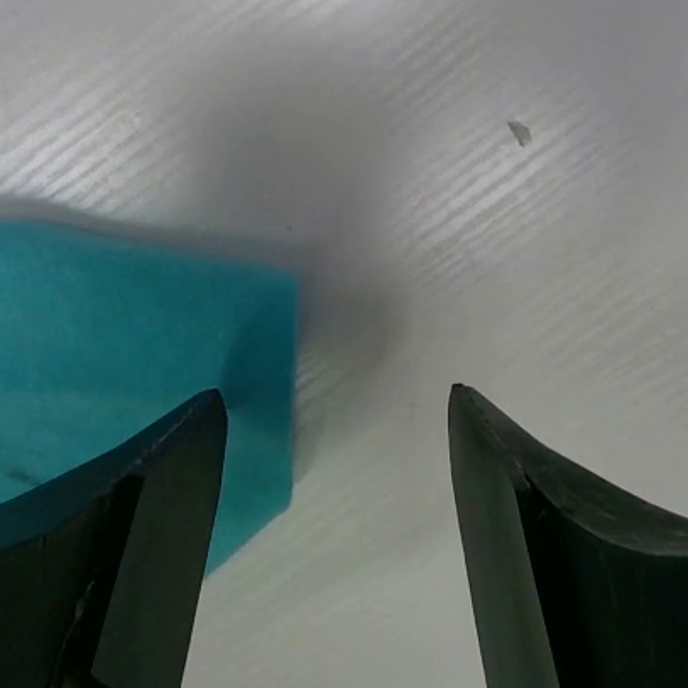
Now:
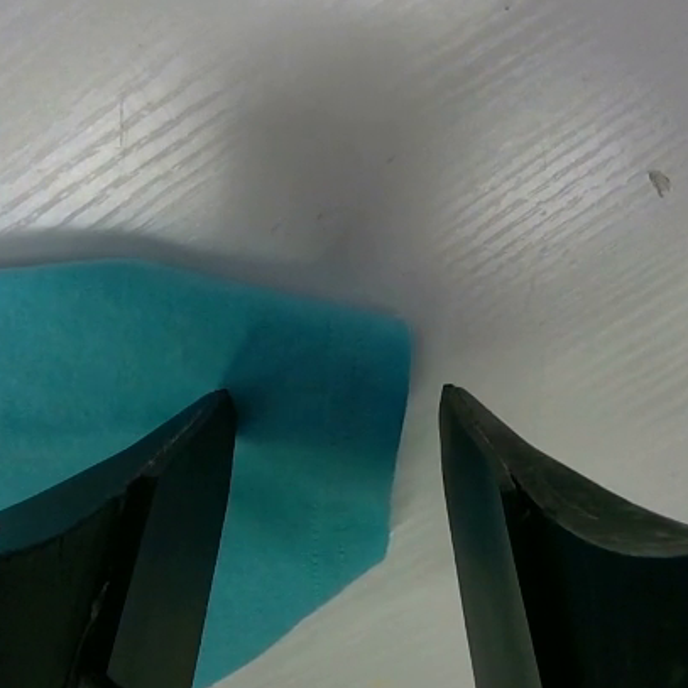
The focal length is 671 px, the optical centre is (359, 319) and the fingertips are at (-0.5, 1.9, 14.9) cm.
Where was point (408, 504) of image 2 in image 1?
[311, 457]
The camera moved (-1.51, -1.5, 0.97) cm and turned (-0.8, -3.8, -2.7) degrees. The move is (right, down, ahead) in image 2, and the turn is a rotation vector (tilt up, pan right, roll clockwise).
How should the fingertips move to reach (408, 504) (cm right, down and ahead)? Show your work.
Match in image 1: (311, 457)
Lens distortion: small
Without the rotation = (311, 457) rotated by (0.8, 3.8, 2.7) degrees = (349, 446)
Shift in x = 349 − 408 = -59 px
Pixels from centre = 349 − 359 = -10 px
Depth = (focal length × move right − pixels from centre × move ahead) ÷ shift = (671 × (-1.51) − (-10) × 0.97) ÷ (-59) = (-1013.21 − (-9.7)) ÷ (-59) = -1003.51 ÷ (-59) = 17.0 cm
Right of the camera = (x − centre x) × depth ÷ focal length = (408 − 359) × 17.0 ÷ 671 = 1.2 cm
Down from the camera = (y − centre y) × depth ÷ focal length = (504 − 319) × 17.0 ÷ 671 = 4.7 cm
From the fingertips = (right, down, depth) − fingertips = (1.2, 4.7, 17.0) − (-0.5, 1.9, 14.9) = (1.7, 2.8, 2.1) cm
Between the fingers? no
